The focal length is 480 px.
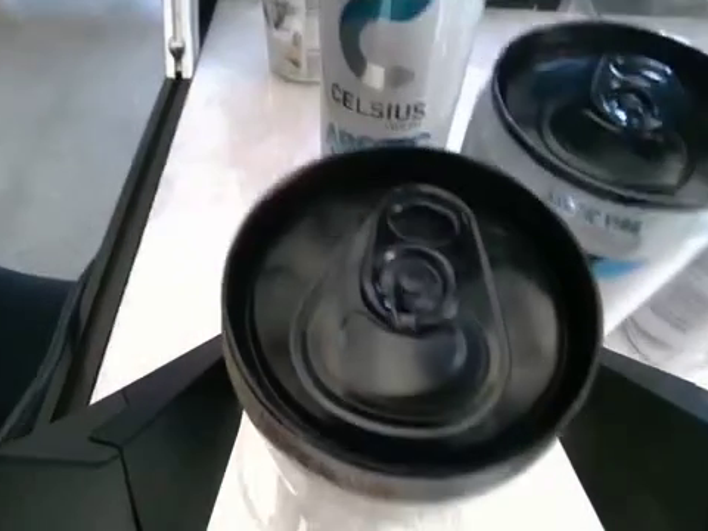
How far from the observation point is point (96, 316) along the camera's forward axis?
0.239 meters

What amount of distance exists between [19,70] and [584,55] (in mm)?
2016

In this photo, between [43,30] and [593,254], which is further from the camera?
[43,30]

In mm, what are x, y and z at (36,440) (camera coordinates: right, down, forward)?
(-40, 22, 60)

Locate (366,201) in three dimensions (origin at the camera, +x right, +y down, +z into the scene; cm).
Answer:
(0.2, -1.2, 8.9)

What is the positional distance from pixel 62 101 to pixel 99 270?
5.249 ft

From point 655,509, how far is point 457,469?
0.031 m

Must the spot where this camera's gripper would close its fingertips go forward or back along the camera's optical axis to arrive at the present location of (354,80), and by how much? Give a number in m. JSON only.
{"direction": "forward", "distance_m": 0.061}

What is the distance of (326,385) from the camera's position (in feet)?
0.244

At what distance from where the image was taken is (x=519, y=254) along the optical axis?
0.087 metres

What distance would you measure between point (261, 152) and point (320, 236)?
0.235m

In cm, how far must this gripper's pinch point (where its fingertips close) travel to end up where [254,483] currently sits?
12.8

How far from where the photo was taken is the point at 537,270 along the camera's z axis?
0.284 feet

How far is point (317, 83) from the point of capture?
345 mm

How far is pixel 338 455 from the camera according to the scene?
0.223 ft

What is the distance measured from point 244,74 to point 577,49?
291 mm

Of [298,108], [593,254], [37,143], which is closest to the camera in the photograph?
[593,254]

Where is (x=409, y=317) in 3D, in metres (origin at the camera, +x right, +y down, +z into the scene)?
(0.009, 0.008, 0.075)

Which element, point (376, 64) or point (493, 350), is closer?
point (493, 350)

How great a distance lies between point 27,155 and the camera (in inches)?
54.91

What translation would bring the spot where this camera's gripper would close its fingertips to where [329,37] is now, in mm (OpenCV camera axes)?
(-18, -98, 57)

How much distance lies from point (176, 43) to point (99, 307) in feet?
0.677

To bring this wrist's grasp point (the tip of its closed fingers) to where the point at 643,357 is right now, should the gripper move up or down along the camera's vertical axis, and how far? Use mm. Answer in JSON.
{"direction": "down", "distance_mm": 27}

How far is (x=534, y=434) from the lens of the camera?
7.2 centimetres

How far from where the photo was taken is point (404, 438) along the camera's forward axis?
0.070 m

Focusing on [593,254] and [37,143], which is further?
[37,143]

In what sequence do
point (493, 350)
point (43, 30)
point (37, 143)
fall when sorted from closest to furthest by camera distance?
point (493, 350), point (37, 143), point (43, 30)
